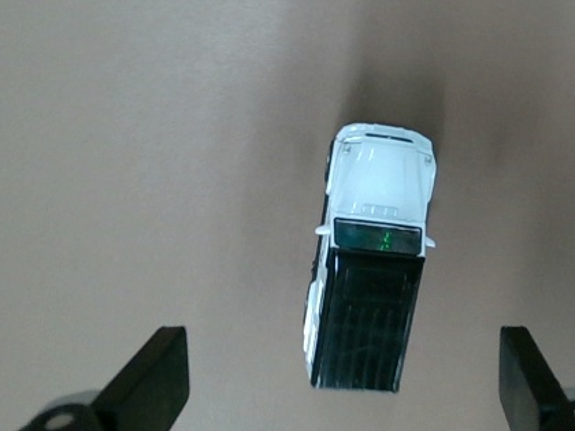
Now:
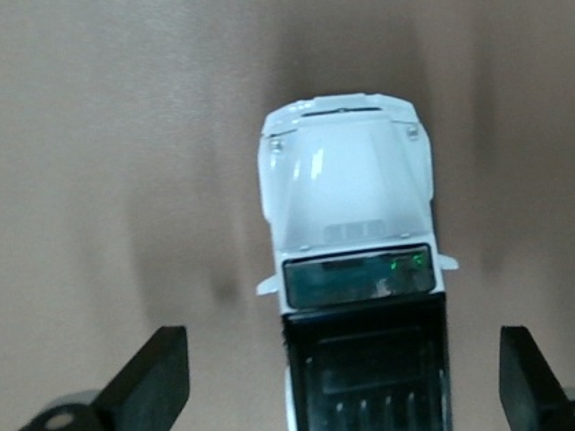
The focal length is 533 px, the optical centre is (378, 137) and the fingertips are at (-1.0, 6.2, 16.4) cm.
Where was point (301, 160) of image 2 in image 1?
[358, 161]
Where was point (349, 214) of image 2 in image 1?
[379, 199]
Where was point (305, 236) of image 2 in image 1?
[351, 206]
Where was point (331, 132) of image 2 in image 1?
[380, 148]
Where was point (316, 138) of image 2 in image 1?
[370, 150]
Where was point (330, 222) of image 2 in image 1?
[366, 201]
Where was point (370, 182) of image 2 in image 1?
[395, 184]
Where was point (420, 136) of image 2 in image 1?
[432, 163]
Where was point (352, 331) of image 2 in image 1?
[368, 264]
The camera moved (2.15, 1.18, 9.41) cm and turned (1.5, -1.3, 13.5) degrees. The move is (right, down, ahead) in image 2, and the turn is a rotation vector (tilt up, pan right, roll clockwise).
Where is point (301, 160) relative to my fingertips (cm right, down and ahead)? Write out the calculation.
Same point in image 1: (358, 161)
Lens distortion: small
With the camera's turn undone = (358, 161) rotated by (-1.5, 1.3, -13.5) degrees = (378, 177)
Parallax in x = 378 - 301 = 77 px
Pixels from centre = 378 - 378 = 0 px
Depth = (focal length * move right - pixels from centre * move ahead) / parallax = (533 * 2.15 - 0 * 9.41) / 77 = (1145.95 - 0) / 77 = 1145.95 / 77 = 14.9 cm
Right of the camera = (x - centre x) * depth / focal length = (301 - 378) * 14.9 / 533 = -2.2 cm
Down from the camera = (y - centre y) * depth / focal length = (160 - 137) * 14.9 / 533 = 0.6 cm
Offset = (right, down, depth) - fingertips = (-2.2, 0.6, 14.9) - (-1.0, 6.2, 16.4) = (-1.2, -5.6, -1.5) cm
Between the fingers? no
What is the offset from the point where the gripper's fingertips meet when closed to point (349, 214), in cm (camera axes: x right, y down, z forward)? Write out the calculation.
Same point in image 1: (379, 199)
Lens distortion: small
With the camera's turn undone = (379, 199) rotated by (-1.5, 1.3, -13.5) degrees = (407, 210)
Parallax in x = 407 - 349 = 58 px
Pixels from centre = 407 - 378 = 29 px
Depth = (focal length * move right - pixels from centre * move ahead) / parallax = (533 * 2.15 - 29 * 9.41) / 58 = (1145.95 - 272.89) / 58 = 873.06 / 58 = 15.1 cm
Right of the camera = (x - centre x) * depth / focal length = (349 - 378) * 15.1 / 533 = -0.8 cm
Down from the camera = (y - centre y) * depth / focal length = (214 - 137) * 15.1 / 533 = 2.2 cm
Offset = (right, down, depth) - fingertips = (-0.8, 2.2, 15.1) - (-1.0, 6.2, 16.4) = (0.2, -4.0, -1.3) cm
Between the fingers? no
